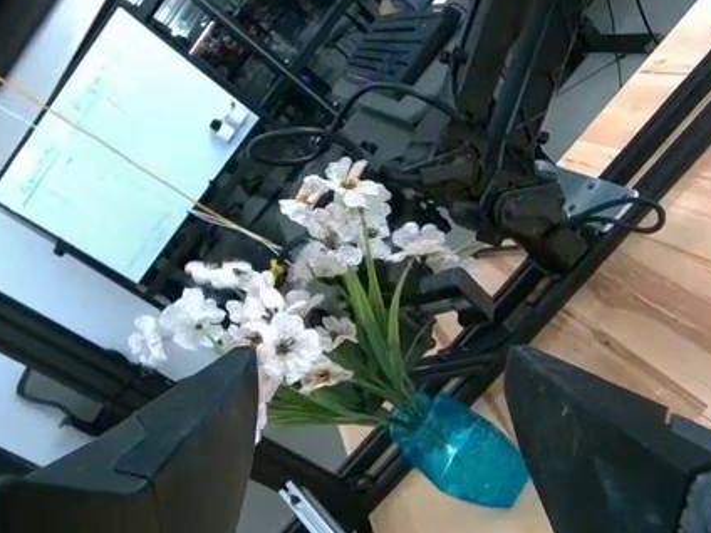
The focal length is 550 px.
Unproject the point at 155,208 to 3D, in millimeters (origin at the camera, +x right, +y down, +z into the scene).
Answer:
(-1127, -325, 3030)

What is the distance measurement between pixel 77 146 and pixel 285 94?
1208 mm

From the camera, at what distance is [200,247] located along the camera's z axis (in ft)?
10.351

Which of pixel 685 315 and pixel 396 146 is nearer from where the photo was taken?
pixel 685 315

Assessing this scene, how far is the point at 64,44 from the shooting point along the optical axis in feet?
9.075

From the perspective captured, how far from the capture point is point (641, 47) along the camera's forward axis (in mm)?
2248

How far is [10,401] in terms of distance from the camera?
2928 mm

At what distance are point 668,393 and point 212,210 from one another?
2.894m

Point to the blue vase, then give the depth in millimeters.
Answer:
(460, 451), 429 millimeters

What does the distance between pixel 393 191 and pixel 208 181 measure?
2.742 metres

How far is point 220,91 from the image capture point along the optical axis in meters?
2.959

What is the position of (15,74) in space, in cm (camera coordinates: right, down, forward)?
(-175.4, -99.1, 275.6)

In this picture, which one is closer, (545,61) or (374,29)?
(545,61)

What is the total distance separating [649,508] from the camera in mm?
65

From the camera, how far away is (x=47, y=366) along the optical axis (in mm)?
451

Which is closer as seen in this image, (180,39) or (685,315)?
(685,315)

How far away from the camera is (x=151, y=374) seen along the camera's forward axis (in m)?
0.497

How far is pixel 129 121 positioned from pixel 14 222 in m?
0.864
